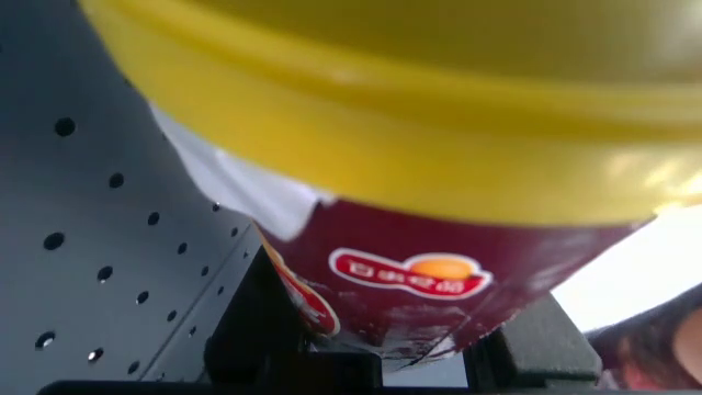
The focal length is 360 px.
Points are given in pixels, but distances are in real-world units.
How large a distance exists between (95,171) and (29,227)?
0.073ft

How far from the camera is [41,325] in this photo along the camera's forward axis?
0.108 metres

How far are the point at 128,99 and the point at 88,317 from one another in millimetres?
76

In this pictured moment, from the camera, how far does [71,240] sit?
107mm

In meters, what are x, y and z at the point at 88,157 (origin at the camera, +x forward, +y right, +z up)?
(0.103, -0.076, 0.013)

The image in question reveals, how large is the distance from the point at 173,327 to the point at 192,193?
0.221 feet

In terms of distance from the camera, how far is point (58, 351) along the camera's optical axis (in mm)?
116

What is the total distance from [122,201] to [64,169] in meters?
0.023

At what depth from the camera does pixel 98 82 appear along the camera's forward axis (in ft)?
0.321

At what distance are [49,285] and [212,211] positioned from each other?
0.222ft

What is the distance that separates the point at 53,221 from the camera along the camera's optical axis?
0.328 ft

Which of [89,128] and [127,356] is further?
[127,356]

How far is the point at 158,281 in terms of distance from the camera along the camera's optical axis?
0.148 m

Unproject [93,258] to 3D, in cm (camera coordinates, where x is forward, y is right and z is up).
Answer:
(11.7, -8.4, -1.8)

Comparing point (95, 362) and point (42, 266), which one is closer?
point (42, 266)

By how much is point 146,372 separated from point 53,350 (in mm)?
56

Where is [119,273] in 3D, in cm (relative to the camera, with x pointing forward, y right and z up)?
(12.8, -8.3, -2.5)

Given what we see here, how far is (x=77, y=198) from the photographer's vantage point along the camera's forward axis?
0.342 feet

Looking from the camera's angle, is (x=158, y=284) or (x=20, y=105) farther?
(x=158, y=284)

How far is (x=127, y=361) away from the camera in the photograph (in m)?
0.147

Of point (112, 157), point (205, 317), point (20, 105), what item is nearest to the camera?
point (20, 105)

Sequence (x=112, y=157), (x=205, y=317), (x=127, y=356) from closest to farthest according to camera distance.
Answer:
1. (x=112, y=157)
2. (x=127, y=356)
3. (x=205, y=317)

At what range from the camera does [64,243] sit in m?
0.105
